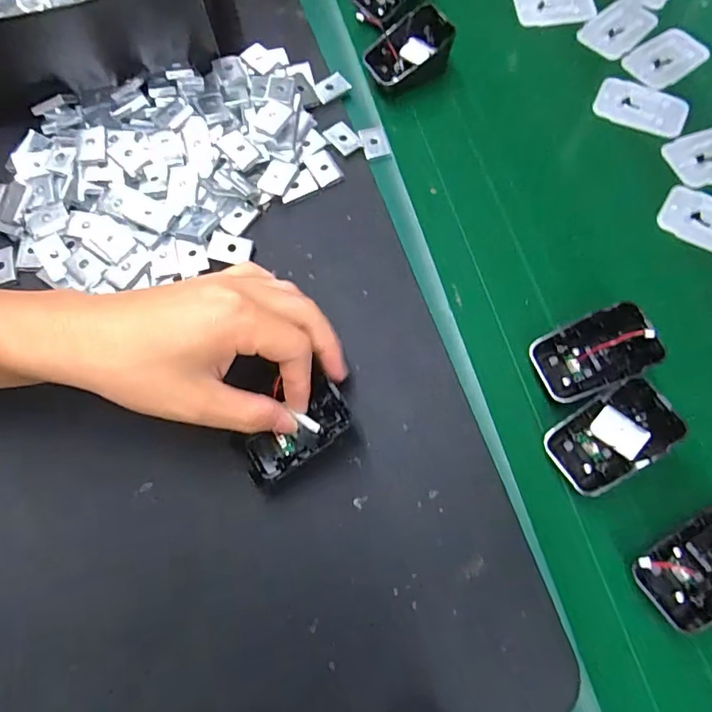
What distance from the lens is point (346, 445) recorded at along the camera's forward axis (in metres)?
0.307

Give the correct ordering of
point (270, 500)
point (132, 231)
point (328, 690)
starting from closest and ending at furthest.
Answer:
point (328, 690) → point (270, 500) → point (132, 231)

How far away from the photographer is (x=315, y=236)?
35.9 centimetres

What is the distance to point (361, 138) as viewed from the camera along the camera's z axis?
0.381 meters

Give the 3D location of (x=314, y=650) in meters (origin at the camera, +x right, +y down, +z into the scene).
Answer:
(-0.022, 0.158, 0.267)

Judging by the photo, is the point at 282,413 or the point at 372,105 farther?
the point at 372,105

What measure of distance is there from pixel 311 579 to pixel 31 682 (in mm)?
155

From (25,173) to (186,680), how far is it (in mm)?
357

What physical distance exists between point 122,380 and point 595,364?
278 mm

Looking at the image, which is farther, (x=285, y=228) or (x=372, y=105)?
(x=372, y=105)

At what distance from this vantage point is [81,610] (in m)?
0.276

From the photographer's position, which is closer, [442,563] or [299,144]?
[442,563]

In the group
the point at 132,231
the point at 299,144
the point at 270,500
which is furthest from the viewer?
the point at 299,144

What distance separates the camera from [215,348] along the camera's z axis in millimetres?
236

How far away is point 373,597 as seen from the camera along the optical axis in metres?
0.274

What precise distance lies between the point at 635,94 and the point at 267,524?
435 millimetres

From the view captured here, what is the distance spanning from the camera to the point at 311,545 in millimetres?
287

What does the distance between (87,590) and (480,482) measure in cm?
23.2

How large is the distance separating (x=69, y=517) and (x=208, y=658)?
0.381ft

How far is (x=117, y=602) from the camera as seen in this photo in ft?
0.914

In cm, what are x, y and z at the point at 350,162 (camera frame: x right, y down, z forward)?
(-0.4, -14.8, 38.0)

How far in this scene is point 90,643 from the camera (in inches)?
10.65

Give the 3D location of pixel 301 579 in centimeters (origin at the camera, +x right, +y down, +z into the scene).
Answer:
(-3.1, 12.6, 28.0)
